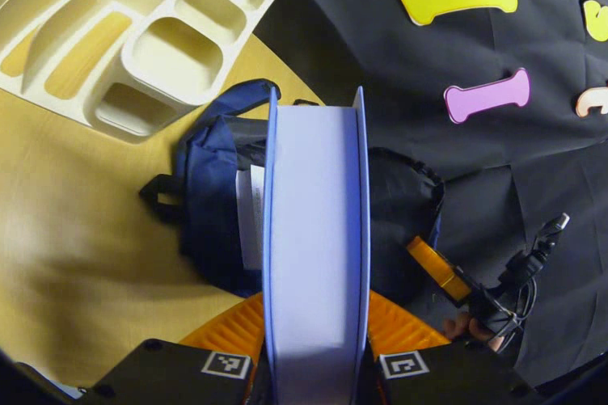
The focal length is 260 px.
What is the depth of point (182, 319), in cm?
26.6
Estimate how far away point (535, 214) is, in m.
0.749
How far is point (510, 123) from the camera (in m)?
0.659
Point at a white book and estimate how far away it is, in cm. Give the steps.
Position in the image: (315, 267)
Opposite edges: (263, 259), (369, 259)
Span in pixels = 369 - 263 = 106 px
Actual span ~ 4.1 cm
Depth = focal length * actual span / span in pixels = 260 * 4.1 / 106 = 10.1 cm
